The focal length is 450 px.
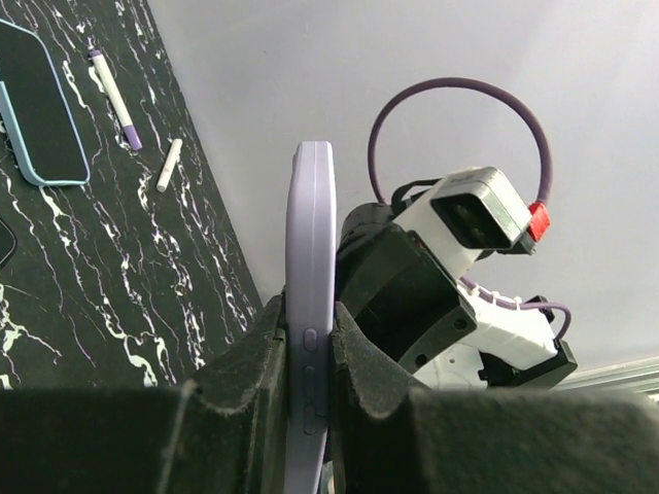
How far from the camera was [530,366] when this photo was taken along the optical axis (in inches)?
20.34

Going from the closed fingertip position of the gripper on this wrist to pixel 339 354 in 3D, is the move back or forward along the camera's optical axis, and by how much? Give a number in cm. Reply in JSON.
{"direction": "back", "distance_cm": 5.6}

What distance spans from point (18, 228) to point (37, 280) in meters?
0.045

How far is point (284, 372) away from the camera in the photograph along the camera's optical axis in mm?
105

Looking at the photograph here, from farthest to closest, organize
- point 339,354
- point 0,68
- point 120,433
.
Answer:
point 0,68 → point 339,354 → point 120,433

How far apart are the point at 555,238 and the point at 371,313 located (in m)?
0.621

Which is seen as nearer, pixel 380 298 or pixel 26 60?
pixel 380 298

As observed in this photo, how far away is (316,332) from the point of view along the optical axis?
0.369 feet

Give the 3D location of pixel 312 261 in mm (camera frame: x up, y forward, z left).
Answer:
(-4, 111, 4)

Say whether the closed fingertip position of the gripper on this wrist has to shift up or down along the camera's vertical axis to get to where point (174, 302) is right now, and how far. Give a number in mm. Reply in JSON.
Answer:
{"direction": "down", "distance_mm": 49}

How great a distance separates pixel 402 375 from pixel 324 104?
29.11 inches

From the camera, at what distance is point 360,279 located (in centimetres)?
24.9

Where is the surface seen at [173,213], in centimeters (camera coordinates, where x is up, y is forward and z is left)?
(4.6, 60.5, 21.5)

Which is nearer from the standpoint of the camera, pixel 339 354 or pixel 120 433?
pixel 120 433

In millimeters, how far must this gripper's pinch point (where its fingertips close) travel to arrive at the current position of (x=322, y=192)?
49

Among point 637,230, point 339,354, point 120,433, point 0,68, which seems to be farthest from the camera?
point 637,230

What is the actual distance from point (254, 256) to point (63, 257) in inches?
18.27

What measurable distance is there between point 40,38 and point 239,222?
44.4cm

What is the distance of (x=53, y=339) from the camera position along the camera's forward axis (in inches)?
13.94

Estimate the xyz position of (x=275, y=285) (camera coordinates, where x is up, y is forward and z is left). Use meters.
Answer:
(-0.074, 0.856, 0.105)

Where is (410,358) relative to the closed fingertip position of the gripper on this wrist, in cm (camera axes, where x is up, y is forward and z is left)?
(-4.7, 11.6, -5.5)

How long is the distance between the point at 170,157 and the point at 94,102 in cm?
14.3

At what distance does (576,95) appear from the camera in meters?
0.712

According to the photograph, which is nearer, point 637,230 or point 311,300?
point 311,300

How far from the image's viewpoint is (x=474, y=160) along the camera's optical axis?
2.511 feet

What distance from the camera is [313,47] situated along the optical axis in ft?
2.457

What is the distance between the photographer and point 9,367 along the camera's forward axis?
31.0 centimetres
